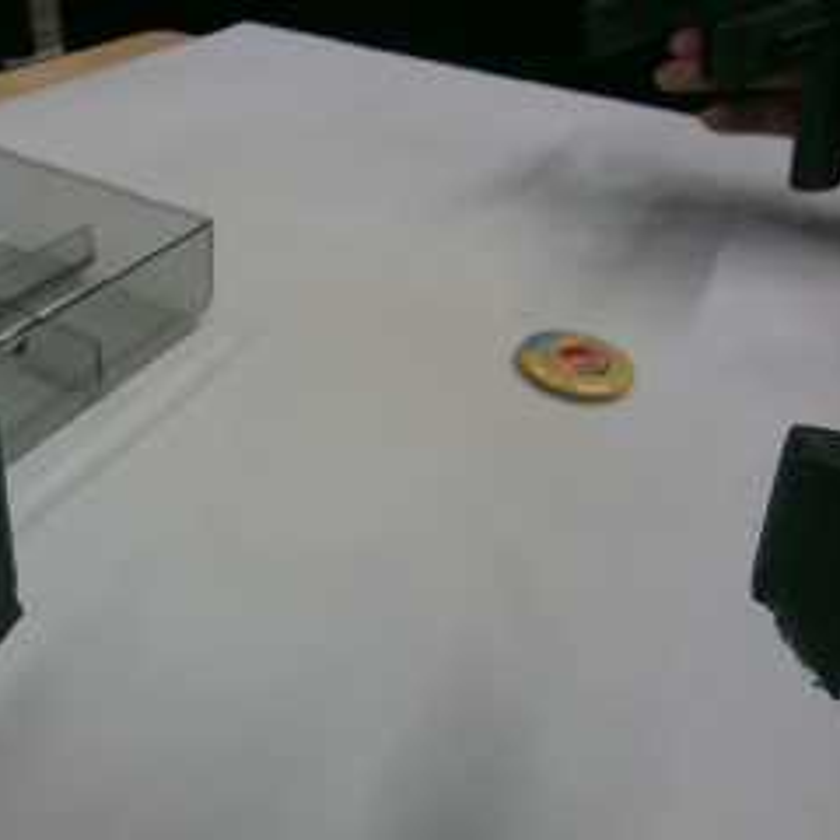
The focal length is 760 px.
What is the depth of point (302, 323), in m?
0.307
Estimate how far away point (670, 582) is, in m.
0.215
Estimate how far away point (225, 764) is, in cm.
16.9
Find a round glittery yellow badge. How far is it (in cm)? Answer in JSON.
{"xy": [575, 365], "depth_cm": 28.4}
